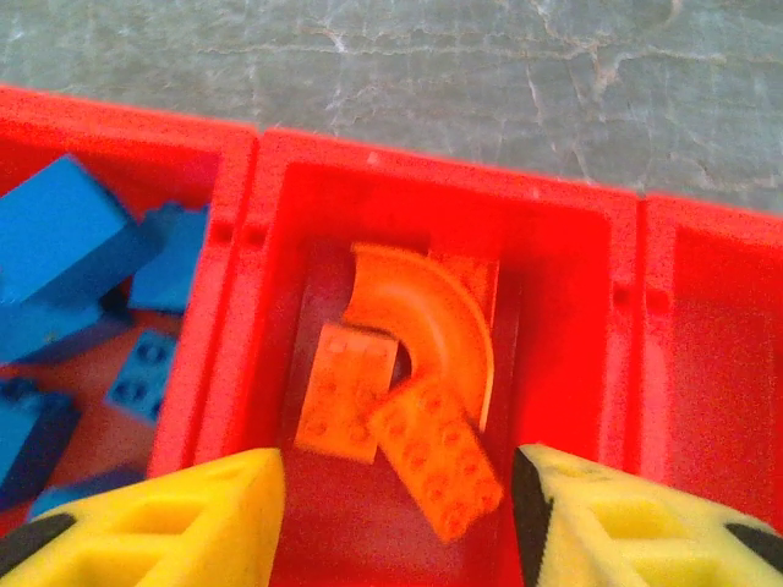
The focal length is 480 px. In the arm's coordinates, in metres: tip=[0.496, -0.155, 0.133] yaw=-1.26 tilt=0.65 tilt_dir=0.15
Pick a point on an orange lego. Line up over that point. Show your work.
Orange lego: at (406, 296)
Spot straight below the gripper: (367, 433)
Error right in the picture: about 0.016 m
Error up in the picture: about 0.052 m
Picture right, in the arm's axes = (cos(yaw), sin(yaw)) = (cos(-1.26), sin(-1.26)) = (0.306, -0.952)
Picture up, in the arm's axes = (-sin(yaw), cos(yaw)) = (0.952, 0.306)
Move = error right * picture right + error up * picture up = 0.016 * (0.306, -0.952) + 0.052 * (0.952, 0.306) = (0.054, 0.001) m
Target = tip + move = (0.496, -0.155) + (0.054, 0.001) = (0.550, -0.154) m
Length of the move = sqrt(0.054^2 + 0.001^2) = 0.054 m
Lined up before the move (within 0.02 m)? 0.054 >= 0.02, so no
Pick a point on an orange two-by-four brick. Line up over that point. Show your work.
Orange two-by-four brick: at (355, 360)
Spot straight below the gripper: (367, 433)
Error right in the picture: about -0.005 m
Error up in the picture: about 0.028 m
Picture right, in the arm's axes = (cos(yaw), sin(yaw)) = (cos(-1.26), sin(-1.26)) = (0.306, -0.952)
Picture up, in the arm's axes = (-sin(yaw), cos(yaw)) = (0.952, 0.306)
Move = error right * picture right + error up * picture up = -0.005 * (0.306, -0.952) + 0.028 * (0.952, 0.306) = (0.025, 0.013) m
Target = tip + move = (0.496, -0.155) + (0.025, 0.013) = (0.521, -0.142) m
Length of the move = sqrt(0.025^2 + 0.013^2) = 0.028 m
Lined up before the move (within 0.02 m)? 0.028 >= 0.02, so no
